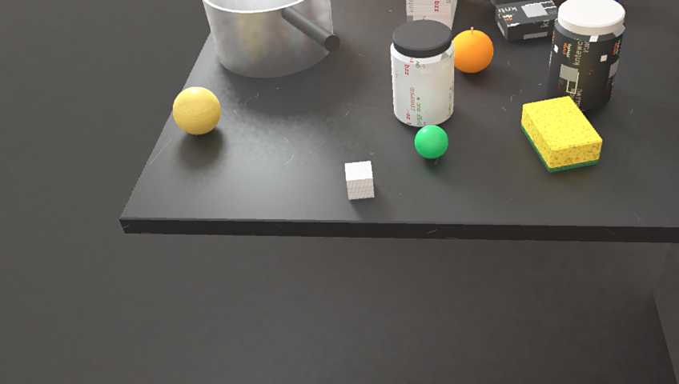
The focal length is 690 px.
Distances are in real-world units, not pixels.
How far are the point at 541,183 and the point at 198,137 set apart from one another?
47.6 centimetres

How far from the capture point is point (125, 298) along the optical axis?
1.949 m

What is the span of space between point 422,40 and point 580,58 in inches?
8.05

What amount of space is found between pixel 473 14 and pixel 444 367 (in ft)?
2.925

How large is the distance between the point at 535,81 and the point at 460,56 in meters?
0.115

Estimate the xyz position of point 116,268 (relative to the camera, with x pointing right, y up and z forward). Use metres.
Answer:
(-0.655, -0.225, 2.039)

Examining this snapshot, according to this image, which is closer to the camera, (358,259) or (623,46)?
(623,46)

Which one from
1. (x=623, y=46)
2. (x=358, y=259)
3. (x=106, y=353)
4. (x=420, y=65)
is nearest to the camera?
(x=420, y=65)

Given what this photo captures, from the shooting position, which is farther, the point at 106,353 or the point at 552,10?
the point at 106,353

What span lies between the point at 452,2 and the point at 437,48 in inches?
11.43

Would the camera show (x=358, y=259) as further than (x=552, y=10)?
Yes

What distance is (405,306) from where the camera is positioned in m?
1.835

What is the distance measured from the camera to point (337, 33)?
116.9 centimetres

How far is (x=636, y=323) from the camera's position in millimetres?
1726

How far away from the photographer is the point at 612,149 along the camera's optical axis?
2.908ft

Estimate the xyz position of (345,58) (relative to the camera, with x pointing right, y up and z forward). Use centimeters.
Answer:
(1.0, 21.3, 110.8)

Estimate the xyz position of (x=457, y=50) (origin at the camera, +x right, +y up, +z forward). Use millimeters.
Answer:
(172, 207, 1012)

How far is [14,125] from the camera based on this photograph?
8.684 ft

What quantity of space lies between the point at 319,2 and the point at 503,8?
11.92 inches

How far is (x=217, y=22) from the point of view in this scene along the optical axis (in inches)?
41.51

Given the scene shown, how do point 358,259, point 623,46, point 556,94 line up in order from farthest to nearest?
point 358,259 → point 623,46 → point 556,94

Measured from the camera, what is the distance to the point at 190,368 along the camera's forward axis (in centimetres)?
175.7

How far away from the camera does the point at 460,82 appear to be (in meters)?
1.027
